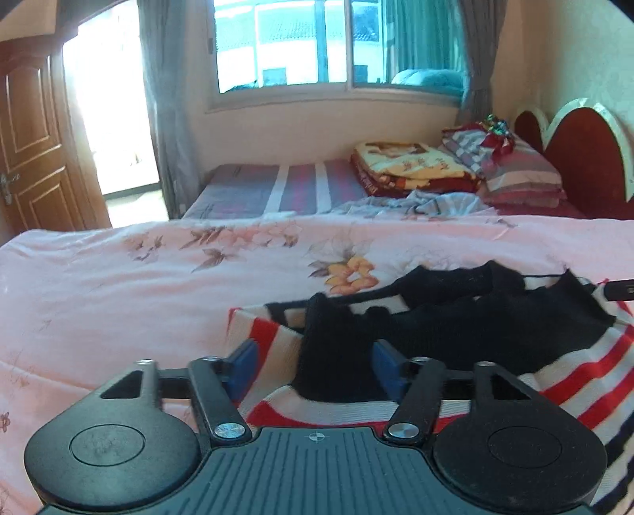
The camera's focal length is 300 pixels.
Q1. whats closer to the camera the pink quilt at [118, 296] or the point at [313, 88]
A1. the pink quilt at [118, 296]

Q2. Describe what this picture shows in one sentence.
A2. A dark gripper is held over a bed with a pink floral cover and a striped garment on it, with folded bedding, a window and an open wooden door behind.

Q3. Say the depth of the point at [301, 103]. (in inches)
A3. approx. 59.4 in

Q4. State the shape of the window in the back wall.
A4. Rectangular

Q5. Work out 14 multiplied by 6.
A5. 84

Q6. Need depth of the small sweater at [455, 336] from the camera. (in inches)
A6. approx. 8.8 in

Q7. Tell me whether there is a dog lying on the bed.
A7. No, there is no dog on the bed.

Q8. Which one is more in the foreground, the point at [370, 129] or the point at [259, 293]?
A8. the point at [259, 293]

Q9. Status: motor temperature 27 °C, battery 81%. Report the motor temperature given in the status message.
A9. 27 °C

